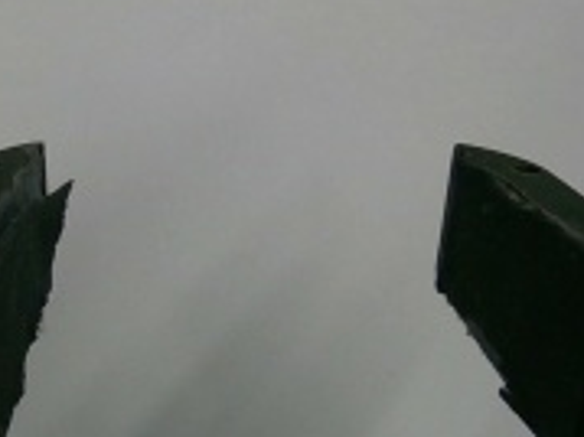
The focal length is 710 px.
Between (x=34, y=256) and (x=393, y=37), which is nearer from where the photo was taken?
(x=34, y=256)

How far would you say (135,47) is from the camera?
224mm

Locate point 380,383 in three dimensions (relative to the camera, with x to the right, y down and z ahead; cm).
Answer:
(2.1, 4.1, 18.7)

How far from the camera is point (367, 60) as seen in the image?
24.4cm

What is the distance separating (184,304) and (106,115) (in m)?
0.065

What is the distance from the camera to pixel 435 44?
0.838 ft

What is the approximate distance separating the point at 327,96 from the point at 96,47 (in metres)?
0.077

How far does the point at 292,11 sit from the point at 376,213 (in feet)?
0.275

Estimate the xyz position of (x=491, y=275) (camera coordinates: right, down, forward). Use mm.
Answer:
(24, 7, 93)

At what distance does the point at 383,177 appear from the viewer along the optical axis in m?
0.220

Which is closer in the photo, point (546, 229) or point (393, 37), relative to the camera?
point (546, 229)

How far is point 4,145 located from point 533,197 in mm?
155

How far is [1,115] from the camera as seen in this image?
0.200 m

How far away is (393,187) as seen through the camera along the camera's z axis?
0.219m

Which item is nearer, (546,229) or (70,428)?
(546,229)

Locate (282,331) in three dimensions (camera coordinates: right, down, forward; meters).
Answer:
(-0.003, 0.029, 0.188)

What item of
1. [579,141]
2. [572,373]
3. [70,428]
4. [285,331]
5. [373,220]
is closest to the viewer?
[572,373]

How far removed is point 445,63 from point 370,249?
8.3cm

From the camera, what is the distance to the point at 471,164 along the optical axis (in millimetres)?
97

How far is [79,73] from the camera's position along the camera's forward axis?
0.214 m

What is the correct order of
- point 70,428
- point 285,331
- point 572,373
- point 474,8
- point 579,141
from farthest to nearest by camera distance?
point 474,8 → point 579,141 → point 285,331 → point 70,428 → point 572,373

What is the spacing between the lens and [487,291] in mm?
95

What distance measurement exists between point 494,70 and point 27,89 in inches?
6.23
